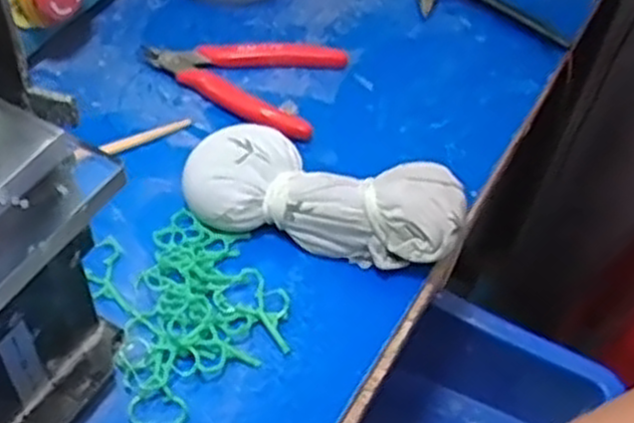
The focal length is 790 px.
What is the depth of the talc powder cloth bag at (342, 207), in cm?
40.0
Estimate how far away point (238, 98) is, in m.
0.477
